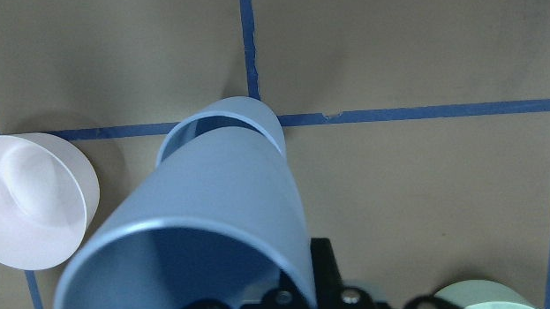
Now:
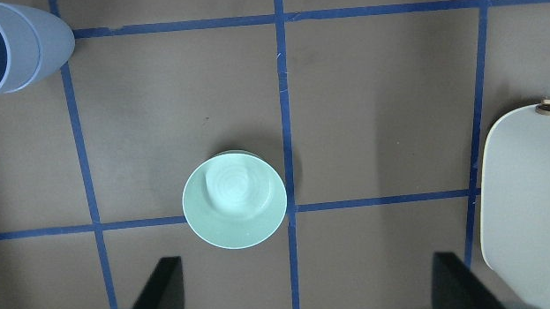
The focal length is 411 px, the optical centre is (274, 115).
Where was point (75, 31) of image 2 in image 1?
[280, 117]
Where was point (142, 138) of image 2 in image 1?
[351, 254]
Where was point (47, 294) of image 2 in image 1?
out of view
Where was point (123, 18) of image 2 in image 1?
[344, 102]
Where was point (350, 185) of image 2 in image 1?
out of view
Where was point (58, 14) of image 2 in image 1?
[259, 96]
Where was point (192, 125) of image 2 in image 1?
[421, 242]
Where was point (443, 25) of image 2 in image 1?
out of view
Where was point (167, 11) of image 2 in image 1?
[406, 93]
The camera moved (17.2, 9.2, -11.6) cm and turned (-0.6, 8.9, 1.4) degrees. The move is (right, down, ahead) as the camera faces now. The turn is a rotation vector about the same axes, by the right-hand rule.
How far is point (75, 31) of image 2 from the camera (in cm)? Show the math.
Match in image 1: (280, 117)
Lens distortion: small
Corrected for the turn = (280, 117) rotated by (0.6, -8.9, -1.4) degrees = (216, 113)
Shift in x = 216 − 75 = 141 px
Pixels from centre = 216 − 274 = -58 px
Depth = (focal length × move right − pixels from centre × move ahead) / shift = (411 × 17.2 − (-58) × (-11.6)) / 141 = (7069.2 − 672.8) / 141 = 6396.4 / 141 = 45.4 cm
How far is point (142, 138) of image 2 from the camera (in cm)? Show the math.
Match in image 1: (351, 254)
Lens distortion: small
Corrected for the turn = (351, 254) rotated by (0.6, -8.9, -1.4) degrees = (289, 246)
Shift in x = 289 − 142 = 147 px
Pixels from centre = 289 − 274 = 15 px
Depth = (focal length × move right − pixels from centre × move ahead) / shift = (411 × 17.2 − 15 × (-11.6)) / 147 = (7069.2 − (-174)) / 147 = 7243.2 / 147 = 49.3 cm
